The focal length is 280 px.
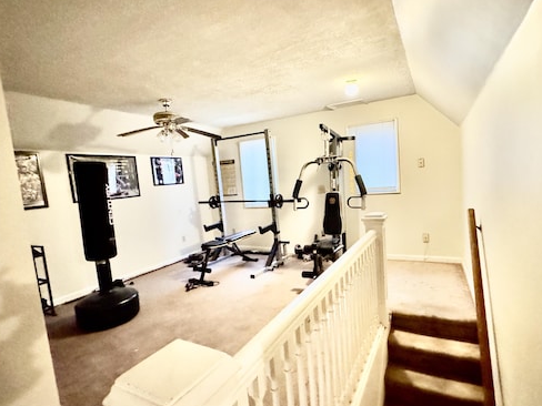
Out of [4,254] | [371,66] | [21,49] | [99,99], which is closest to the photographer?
[4,254]

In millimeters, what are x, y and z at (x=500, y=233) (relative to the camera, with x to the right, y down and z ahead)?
(1347, 181, 1482)

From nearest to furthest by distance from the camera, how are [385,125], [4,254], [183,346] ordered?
[183,346] < [4,254] < [385,125]

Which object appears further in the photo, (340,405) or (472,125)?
(472,125)

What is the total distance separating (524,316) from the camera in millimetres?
1077

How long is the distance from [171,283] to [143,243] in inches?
39.5

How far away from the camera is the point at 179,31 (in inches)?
78.6

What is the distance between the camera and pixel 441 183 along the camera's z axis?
3.65 metres

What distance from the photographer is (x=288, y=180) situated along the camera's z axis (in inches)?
198

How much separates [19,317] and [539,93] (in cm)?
225

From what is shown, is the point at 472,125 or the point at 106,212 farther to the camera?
the point at 106,212

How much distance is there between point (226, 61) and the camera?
252cm

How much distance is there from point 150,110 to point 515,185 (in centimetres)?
412

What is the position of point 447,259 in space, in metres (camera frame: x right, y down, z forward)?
(2.51, 0.80, 3.66)

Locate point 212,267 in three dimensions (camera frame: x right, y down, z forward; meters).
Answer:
(-0.96, 1.12, 4.84)

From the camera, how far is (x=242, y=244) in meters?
5.80

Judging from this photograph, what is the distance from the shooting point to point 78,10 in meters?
1.74

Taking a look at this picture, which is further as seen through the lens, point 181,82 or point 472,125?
point 181,82

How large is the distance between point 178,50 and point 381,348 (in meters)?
2.89

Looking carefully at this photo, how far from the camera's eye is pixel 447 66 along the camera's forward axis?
1.95 meters

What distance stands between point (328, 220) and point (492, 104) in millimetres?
2547

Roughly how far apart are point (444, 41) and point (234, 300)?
3.19 metres

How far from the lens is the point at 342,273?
1.49 metres
